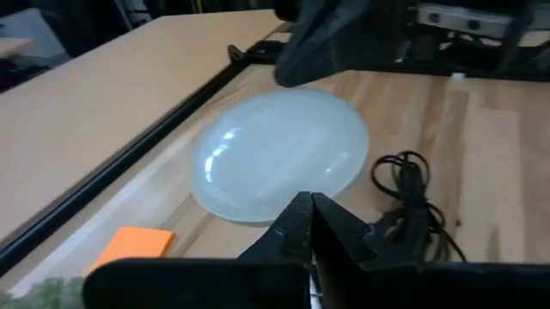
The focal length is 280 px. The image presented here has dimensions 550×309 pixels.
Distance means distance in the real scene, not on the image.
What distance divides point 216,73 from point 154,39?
493 millimetres

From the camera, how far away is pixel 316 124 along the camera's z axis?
15.0cm

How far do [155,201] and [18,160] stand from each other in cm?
36.3

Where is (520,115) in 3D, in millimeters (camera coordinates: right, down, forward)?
(304, -53, 344)

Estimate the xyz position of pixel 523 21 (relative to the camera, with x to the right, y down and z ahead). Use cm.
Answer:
(11.8, -6.6, 13.2)

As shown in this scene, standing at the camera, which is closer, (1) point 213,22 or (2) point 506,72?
(2) point 506,72

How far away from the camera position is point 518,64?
385 mm

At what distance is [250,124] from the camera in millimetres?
159

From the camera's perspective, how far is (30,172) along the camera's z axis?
0.48 metres

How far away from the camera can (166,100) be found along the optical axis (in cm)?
57.6

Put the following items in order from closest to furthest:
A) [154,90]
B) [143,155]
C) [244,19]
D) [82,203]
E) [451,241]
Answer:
1. [451,241]
2. [82,203]
3. [143,155]
4. [154,90]
5. [244,19]

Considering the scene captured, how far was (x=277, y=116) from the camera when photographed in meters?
0.16

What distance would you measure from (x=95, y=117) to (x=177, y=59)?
0.27 metres

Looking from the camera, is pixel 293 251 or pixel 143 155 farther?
pixel 143 155

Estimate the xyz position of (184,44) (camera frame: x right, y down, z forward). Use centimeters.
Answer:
(-28.1, -34.5, 83.6)

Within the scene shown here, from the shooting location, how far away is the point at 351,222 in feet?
0.25

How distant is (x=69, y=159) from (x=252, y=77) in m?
0.37

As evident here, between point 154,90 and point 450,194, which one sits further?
point 154,90

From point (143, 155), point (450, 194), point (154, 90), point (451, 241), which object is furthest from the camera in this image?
point (154, 90)

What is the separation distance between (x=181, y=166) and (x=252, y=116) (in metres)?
0.28

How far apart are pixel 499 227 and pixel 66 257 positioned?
45.7cm

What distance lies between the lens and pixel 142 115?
0.55 metres

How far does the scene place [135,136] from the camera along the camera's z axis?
49.5 cm
